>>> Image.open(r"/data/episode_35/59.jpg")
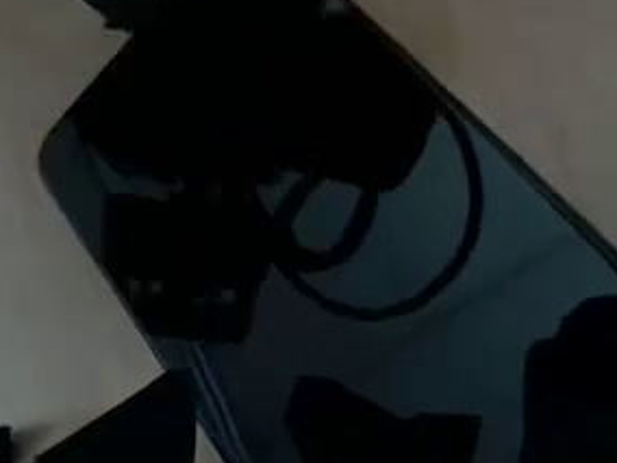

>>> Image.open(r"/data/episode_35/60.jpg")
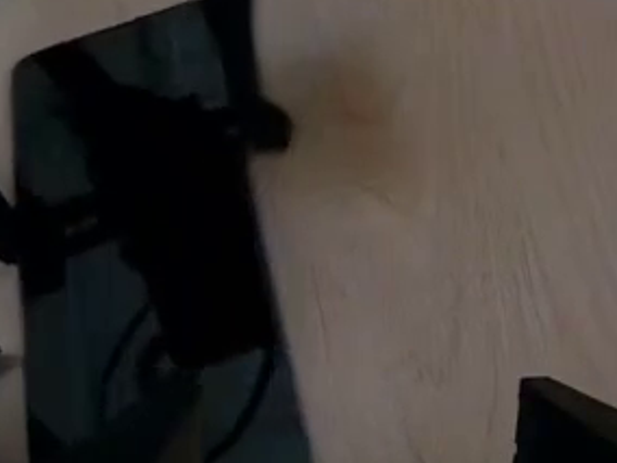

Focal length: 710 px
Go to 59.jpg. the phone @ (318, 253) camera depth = 141 millimetres
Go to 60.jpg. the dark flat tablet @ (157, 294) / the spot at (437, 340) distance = 83 millimetres
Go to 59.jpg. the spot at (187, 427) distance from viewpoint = 93 millimetres
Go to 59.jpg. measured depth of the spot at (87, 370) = 162 millimetres
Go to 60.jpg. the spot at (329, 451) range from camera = 180 millimetres
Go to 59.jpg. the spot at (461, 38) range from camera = 143 millimetres
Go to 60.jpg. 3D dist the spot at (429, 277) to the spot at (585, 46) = 83 millimetres
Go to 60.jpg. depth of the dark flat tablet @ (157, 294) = 208 millimetres
